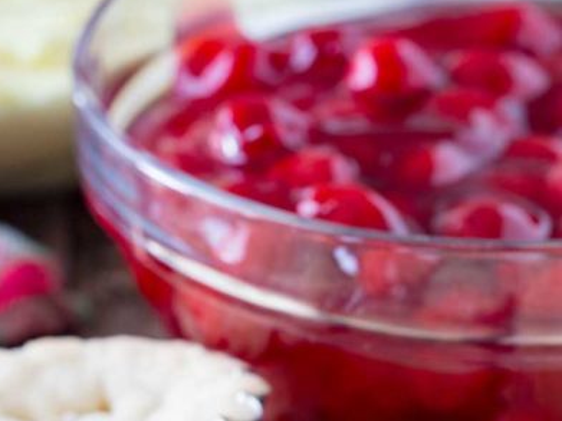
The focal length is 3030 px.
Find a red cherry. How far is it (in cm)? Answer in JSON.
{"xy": [493, 221], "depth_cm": 60.5}
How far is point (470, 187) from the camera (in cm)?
62.6
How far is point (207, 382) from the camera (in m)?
0.60
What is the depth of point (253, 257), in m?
0.61
